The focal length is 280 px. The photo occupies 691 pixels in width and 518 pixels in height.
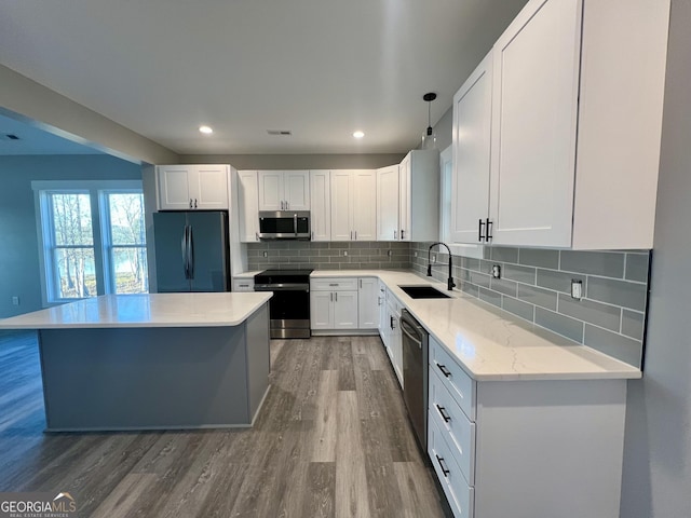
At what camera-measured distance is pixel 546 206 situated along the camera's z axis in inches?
41.3

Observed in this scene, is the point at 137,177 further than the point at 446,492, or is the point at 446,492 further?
the point at 137,177

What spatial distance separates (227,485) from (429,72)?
122 inches

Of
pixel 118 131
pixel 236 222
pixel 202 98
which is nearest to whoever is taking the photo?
pixel 202 98

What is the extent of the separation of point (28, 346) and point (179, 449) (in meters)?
3.60

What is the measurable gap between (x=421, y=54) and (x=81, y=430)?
364cm

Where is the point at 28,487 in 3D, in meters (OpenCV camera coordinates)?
(-1.78, 1.28, 1.58)

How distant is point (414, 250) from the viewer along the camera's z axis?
425 cm

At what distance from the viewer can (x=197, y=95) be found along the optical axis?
2531 mm

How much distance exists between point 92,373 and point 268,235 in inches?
96.8

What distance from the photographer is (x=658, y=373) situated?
38.3 inches

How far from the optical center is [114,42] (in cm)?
184

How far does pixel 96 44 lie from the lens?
1862 mm

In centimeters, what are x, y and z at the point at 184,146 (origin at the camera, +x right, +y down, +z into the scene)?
(-228, -160, 398)

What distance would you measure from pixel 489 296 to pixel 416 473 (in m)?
1.25

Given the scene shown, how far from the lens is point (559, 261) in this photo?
4.61 ft

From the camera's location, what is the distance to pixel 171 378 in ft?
6.60

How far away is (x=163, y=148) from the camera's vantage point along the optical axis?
13.1 feet

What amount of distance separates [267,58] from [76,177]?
451 centimetres

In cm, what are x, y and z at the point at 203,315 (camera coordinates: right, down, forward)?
(-96, 38, 191)

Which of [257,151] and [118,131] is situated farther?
[257,151]

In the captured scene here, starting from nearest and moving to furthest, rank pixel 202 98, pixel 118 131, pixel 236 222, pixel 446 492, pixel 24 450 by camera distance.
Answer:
pixel 446 492 → pixel 24 450 → pixel 202 98 → pixel 118 131 → pixel 236 222

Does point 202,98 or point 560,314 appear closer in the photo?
point 560,314
